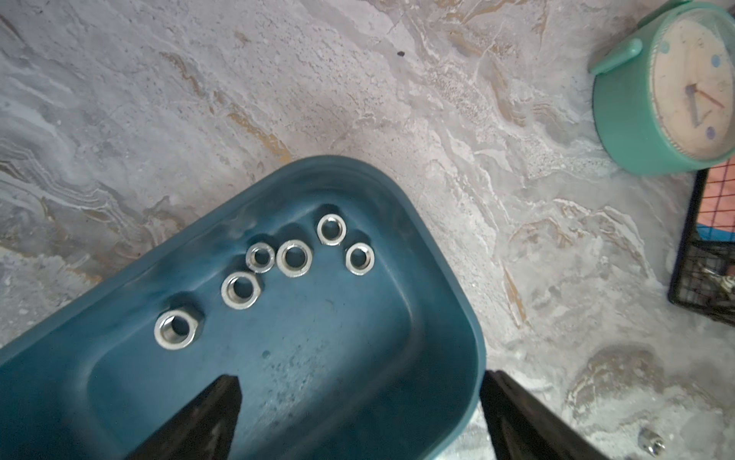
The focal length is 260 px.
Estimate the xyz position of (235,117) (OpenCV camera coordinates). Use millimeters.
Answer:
(-86, -76, 177)

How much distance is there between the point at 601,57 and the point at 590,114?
0.051 metres

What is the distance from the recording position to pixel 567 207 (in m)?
0.228

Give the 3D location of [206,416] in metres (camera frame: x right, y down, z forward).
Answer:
(-0.047, 0.051, 0.078)

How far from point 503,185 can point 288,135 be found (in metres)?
0.177

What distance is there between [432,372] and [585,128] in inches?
9.46

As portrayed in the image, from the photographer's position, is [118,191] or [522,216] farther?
[522,216]

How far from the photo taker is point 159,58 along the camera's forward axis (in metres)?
0.168

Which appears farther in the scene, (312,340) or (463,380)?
(312,340)

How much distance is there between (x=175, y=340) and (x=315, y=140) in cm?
15.6

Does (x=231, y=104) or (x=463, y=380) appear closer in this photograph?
(x=463, y=380)

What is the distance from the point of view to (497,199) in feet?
0.706

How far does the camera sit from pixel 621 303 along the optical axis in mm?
241

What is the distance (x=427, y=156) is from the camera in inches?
8.01

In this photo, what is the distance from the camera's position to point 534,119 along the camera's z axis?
22.1cm

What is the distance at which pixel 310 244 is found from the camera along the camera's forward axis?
0.608 feet

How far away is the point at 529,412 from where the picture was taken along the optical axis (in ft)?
0.231

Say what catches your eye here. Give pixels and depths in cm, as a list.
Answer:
- green clock (655, 100): 19.6 cm
- blue box (445, 274): 13.9 cm
- table (199, 100): 17.3 cm
